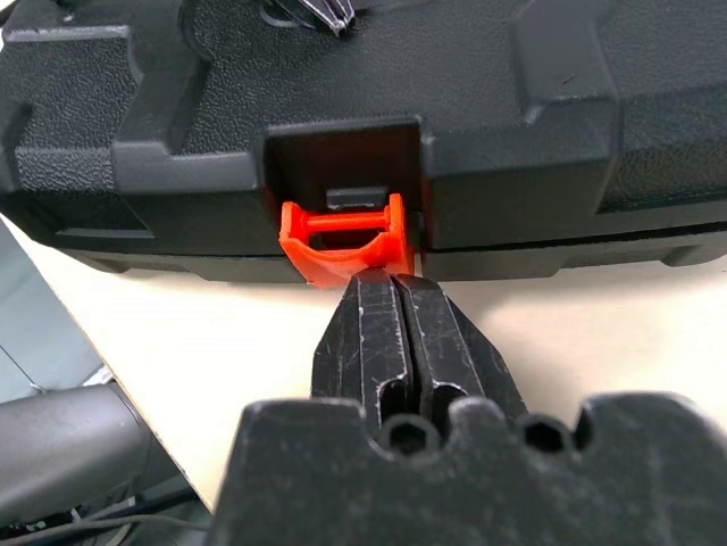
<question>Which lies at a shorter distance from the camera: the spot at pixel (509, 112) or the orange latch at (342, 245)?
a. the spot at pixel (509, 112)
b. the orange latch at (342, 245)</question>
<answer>a.</answer>
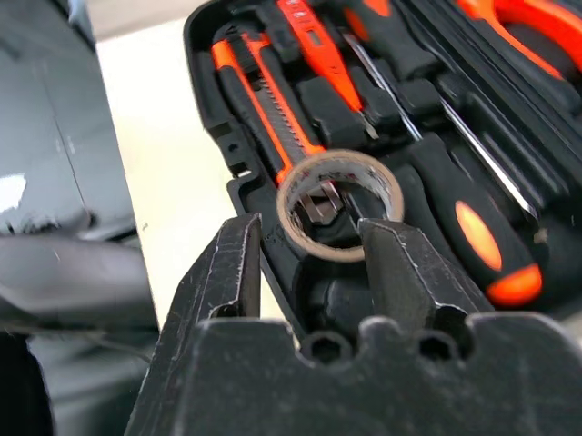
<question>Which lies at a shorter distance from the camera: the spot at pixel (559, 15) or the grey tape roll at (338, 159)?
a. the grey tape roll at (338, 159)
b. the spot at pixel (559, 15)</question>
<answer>a.</answer>
